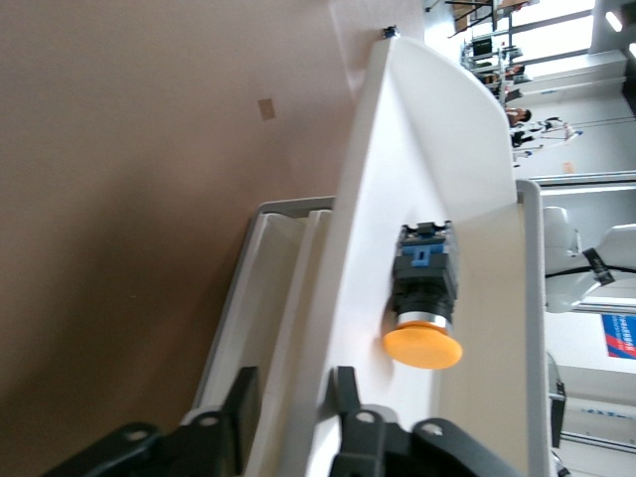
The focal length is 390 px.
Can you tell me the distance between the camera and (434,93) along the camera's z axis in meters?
0.258

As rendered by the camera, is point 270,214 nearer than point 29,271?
No

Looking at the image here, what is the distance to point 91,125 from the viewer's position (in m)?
0.276

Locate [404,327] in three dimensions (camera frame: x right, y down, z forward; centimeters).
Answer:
(4.4, 4.5, 20.4)

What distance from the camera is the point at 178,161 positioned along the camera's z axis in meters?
0.348

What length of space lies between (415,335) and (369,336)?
0.078ft

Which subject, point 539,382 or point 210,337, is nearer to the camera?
point 539,382

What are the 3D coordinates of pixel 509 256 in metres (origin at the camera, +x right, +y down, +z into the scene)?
(0.155, 0.012, 0.316)

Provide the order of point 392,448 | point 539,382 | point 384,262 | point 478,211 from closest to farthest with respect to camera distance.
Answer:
point 392,448
point 384,262
point 539,382
point 478,211

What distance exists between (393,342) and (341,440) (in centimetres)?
10.3

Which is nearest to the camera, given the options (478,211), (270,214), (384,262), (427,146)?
(384,262)

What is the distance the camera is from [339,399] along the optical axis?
0.133 m

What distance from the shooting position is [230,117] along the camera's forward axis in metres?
0.411

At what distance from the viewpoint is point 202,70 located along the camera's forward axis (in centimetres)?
37.6

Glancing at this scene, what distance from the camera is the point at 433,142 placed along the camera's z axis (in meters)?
0.288

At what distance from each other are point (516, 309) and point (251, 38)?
1.322 feet

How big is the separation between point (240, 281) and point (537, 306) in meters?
0.276

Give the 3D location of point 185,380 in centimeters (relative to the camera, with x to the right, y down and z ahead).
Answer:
(-12.4, 12.5, 35.0)

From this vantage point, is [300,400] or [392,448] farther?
[300,400]

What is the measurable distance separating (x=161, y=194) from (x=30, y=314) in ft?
0.440

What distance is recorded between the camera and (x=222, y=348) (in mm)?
378

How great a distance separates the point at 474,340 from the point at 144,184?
29.5cm

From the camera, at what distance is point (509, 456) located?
0.828ft
